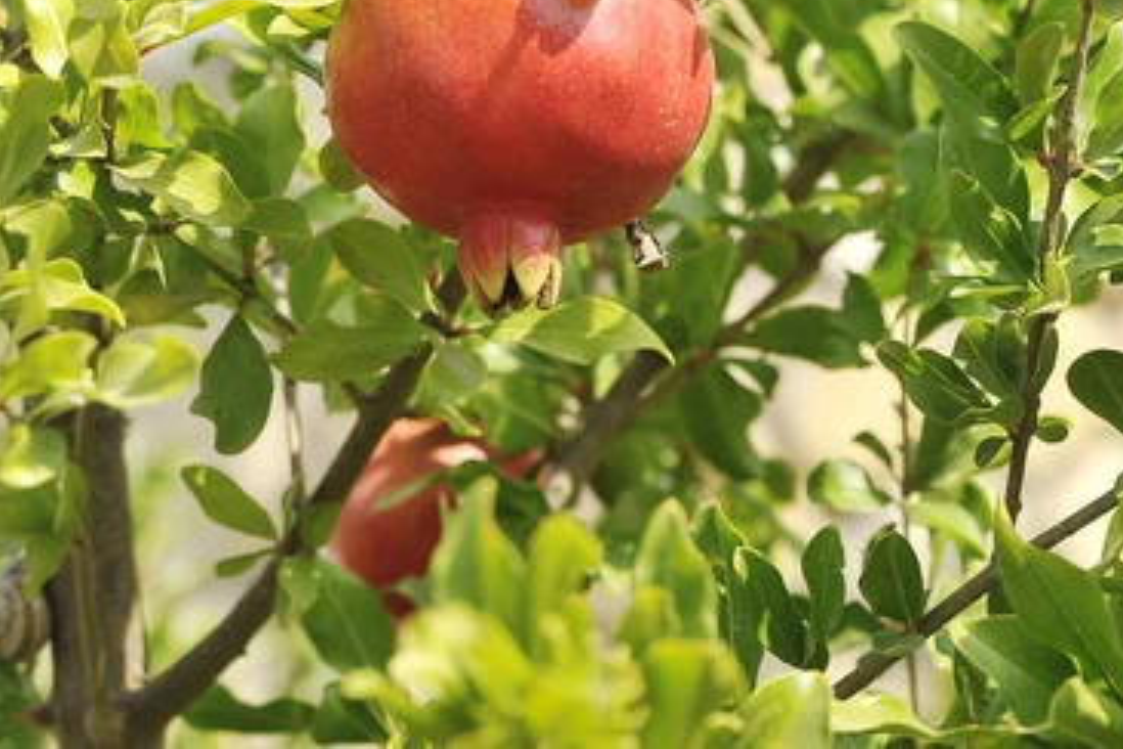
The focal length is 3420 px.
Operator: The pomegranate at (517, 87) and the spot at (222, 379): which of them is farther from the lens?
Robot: the spot at (222, 379)
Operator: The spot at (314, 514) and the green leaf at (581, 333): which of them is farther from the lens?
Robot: the spot at (314, 514)
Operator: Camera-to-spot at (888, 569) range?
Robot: 82.3 cm
